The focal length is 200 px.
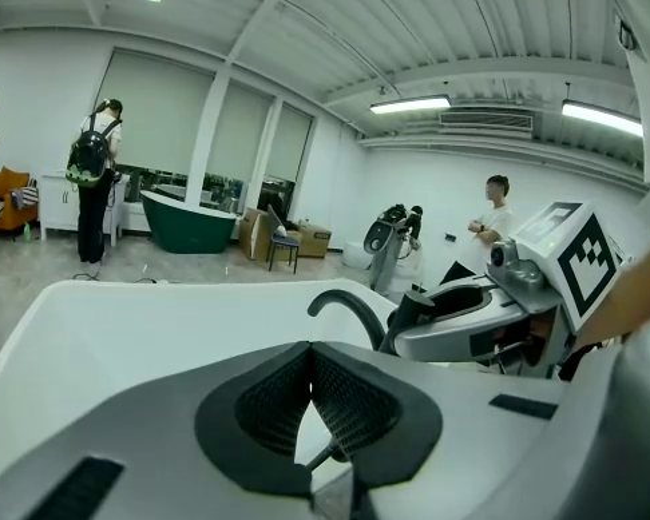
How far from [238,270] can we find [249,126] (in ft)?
7.334

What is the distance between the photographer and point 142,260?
1.642 meters

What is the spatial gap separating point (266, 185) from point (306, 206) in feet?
2.743

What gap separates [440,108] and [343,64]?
4.945 feet

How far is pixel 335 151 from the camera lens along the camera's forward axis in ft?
11.598

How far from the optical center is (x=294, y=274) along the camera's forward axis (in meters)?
2.594

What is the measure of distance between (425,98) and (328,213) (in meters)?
2.583

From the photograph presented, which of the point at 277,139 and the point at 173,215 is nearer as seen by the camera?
the point at 173,215

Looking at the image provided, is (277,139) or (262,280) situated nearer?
(262,280)

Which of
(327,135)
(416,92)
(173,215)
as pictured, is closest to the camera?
(173,215)

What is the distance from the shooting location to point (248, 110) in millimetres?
2471

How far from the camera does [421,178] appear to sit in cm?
324.2

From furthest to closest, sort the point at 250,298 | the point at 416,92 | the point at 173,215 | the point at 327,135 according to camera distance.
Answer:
the point at 327,135 → the point at 416,92 → the point at 173,215 → the point at 250,298

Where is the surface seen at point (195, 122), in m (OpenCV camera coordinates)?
(-1.775, -1.917, 2.113)

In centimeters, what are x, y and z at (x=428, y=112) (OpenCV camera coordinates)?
(166.1, -224.0, 252.6)

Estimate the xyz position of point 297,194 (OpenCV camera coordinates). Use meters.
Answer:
(-0.480, -1.169, 3.447)

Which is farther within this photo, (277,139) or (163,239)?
(277,139)

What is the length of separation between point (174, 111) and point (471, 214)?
14.789 ft

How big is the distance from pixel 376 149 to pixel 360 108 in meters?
1.036

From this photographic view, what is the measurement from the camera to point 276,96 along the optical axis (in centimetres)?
256.2

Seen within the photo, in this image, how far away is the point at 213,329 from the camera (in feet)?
2.331

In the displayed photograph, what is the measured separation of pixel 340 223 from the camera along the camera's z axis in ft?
13.925

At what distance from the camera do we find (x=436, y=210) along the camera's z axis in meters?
3.093
